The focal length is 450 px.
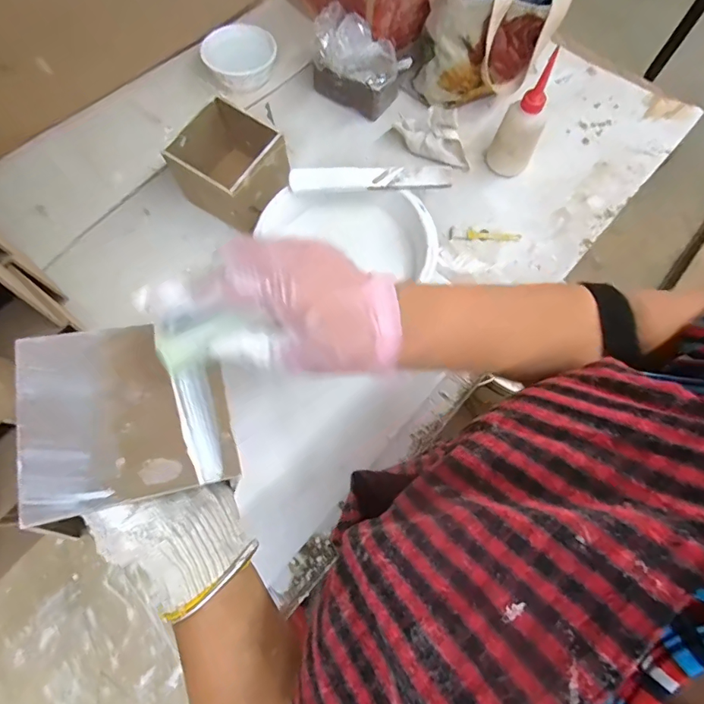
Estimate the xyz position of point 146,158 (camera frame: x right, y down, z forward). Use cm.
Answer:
(-31.5, -29.6, 68.8)

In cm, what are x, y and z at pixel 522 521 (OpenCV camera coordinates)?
(6.6, 6.6, 17.6)

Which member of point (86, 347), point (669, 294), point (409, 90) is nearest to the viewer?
point (86, 347)

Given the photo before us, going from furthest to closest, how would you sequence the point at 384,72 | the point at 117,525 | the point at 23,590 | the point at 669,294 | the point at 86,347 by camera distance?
the point at 669,294, the point at 384,72, the point at 23,590, the point at 86,347, the point at 117,525

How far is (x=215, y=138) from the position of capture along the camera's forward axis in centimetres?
61.7

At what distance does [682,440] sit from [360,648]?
0.158m

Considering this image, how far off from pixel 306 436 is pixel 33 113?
0.695m

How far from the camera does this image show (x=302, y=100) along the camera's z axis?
0.721 m

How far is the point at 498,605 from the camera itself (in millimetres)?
171

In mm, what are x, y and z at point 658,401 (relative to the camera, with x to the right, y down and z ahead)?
(131, 21, 193)

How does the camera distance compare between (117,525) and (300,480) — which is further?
(300,480)

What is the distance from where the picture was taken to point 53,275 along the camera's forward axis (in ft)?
2.046

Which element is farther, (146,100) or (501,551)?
(146,100)

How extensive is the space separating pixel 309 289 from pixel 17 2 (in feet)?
3.175

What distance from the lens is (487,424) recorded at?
0.245 meters

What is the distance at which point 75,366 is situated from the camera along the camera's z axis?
27.0 centimetres

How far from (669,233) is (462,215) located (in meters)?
1.088

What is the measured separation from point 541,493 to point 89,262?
667mm

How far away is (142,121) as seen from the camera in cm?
71.0

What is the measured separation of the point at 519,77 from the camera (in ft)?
2.209

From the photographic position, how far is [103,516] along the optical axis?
0.800 feet

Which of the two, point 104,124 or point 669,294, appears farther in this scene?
point 669,294

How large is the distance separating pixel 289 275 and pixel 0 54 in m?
0.881
